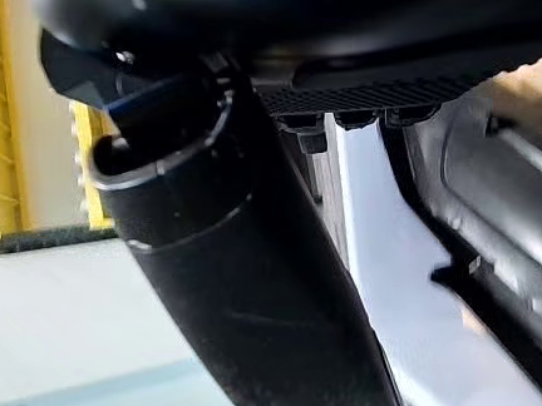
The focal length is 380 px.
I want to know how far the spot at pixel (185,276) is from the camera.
About 5.5cm from the camera.
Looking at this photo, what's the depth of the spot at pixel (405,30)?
5.0cm or so.
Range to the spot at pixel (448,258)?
Roughly 26.7cm from the viewpoint.
